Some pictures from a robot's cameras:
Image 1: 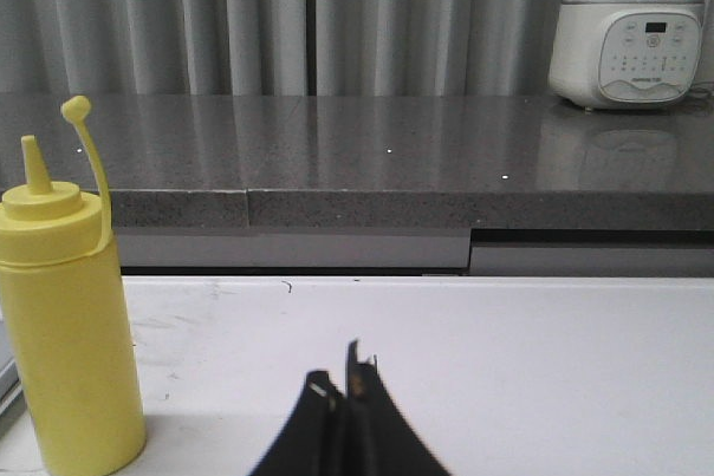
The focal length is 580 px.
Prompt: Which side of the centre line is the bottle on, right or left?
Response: left

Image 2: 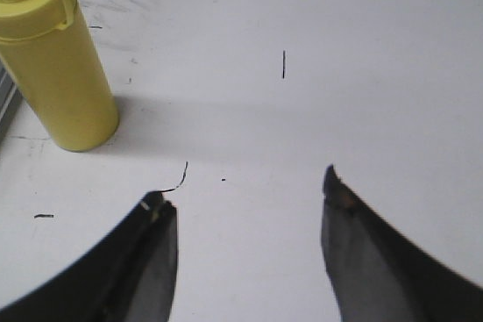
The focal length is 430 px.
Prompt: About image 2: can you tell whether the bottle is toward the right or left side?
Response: left

